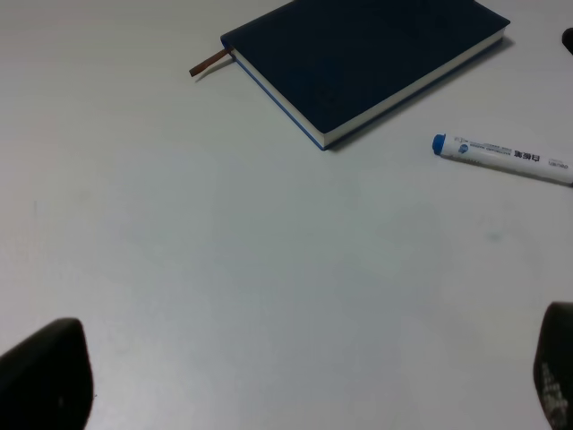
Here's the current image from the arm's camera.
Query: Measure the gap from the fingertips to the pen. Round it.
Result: Close to 0.35 m.
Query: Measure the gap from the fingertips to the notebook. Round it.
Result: Close to 0.39 m.
